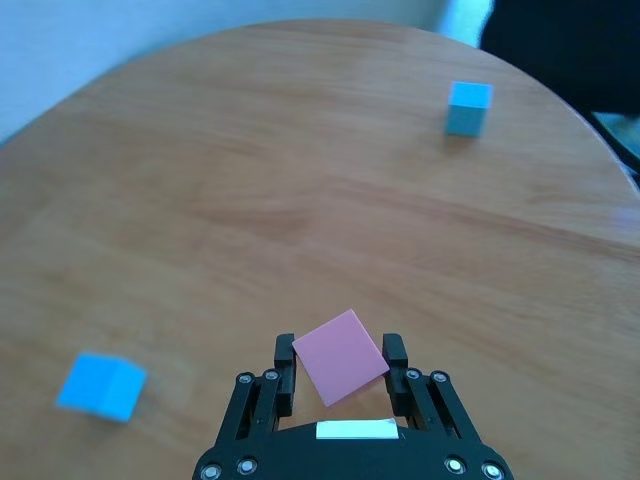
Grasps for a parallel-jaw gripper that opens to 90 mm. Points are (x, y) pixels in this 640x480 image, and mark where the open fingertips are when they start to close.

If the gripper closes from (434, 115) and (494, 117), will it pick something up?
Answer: Yes

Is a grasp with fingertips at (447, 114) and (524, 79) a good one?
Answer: No

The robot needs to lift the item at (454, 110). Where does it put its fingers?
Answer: [[434, 114], [496, 121]]

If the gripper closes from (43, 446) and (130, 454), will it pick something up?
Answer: No

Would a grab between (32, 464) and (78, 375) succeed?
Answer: No

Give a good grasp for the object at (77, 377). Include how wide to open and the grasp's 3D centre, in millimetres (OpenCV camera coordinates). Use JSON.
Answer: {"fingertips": [[95, 440], [124, 348]], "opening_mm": 56, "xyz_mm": [-129, 93, 245]}

